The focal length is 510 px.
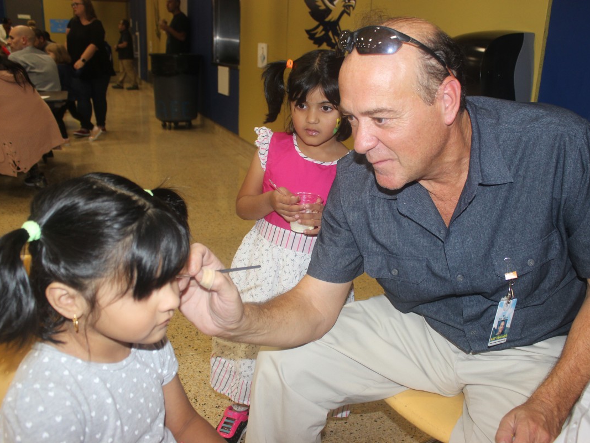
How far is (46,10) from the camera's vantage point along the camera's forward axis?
1598cm

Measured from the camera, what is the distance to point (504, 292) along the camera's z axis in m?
1.40

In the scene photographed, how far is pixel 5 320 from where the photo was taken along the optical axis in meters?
0.91

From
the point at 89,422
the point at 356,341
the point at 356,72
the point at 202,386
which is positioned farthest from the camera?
the point at 202,386

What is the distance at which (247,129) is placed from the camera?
617cm

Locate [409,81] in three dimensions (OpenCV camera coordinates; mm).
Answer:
(286, -350, 1279)

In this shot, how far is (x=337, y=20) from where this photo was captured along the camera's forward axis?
3.98 meters

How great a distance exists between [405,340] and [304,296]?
339 millimetres

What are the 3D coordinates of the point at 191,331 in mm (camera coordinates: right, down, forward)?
(-520, 549, 2571)

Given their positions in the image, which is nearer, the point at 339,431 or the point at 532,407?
the point at 532,407

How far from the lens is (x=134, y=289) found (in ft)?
3.24

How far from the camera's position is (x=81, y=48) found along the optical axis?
6419 millimetres

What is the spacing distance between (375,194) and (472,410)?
64 centimetres

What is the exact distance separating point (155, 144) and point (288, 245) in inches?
205

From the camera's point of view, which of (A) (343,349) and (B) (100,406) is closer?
(B) (100,406)

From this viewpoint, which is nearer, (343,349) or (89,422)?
(89,422)

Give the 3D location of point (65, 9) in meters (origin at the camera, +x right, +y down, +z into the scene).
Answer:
(-7.17, -6.63, 16.11)

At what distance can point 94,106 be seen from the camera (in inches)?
270

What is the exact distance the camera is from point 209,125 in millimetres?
7934

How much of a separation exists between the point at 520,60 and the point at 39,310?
2.23m

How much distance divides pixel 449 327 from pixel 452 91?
672 mm

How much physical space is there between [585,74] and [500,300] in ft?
4.31

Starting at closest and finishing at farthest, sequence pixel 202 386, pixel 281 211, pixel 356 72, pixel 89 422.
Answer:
pixel 89 422
pixel 356 72
pixel 281 211
pixel 202 386
